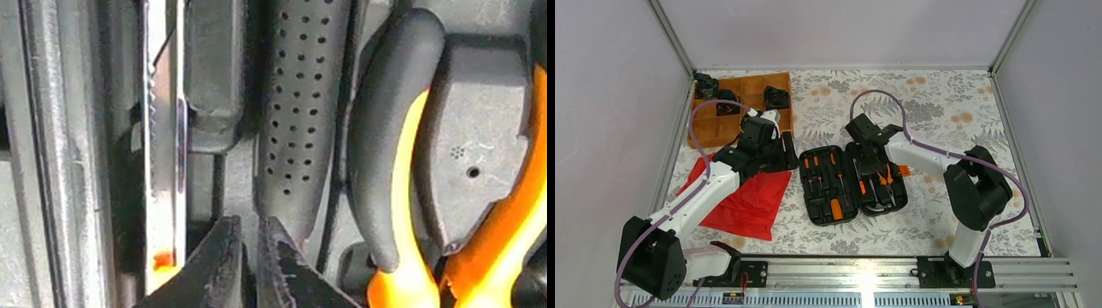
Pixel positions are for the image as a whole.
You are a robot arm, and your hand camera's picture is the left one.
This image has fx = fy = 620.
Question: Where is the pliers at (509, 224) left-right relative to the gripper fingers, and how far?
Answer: Estimate: 69 mm right.

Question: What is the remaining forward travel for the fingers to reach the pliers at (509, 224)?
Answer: Close to 9 mm.

